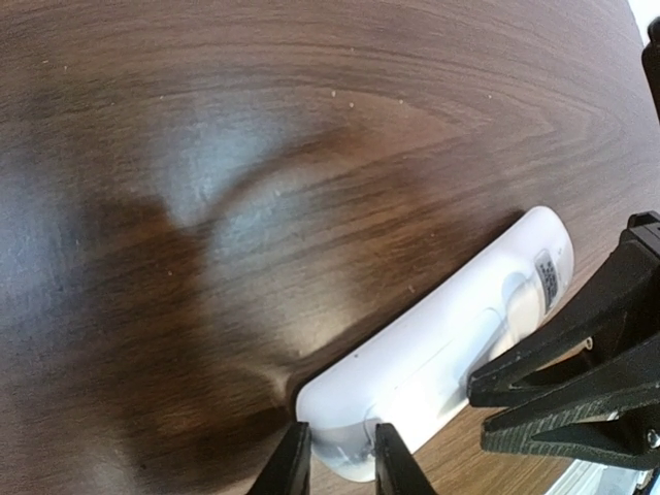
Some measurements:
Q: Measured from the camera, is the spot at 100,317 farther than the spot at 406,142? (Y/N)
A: N
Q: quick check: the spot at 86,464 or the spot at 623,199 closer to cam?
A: the spot at 86,464
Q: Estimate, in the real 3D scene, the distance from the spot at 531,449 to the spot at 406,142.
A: ~112 mm
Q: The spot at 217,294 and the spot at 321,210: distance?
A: ~39 mm
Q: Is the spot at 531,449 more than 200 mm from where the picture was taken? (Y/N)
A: N
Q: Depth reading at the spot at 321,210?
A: ~104 mm
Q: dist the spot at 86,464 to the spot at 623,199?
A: ~364 mm
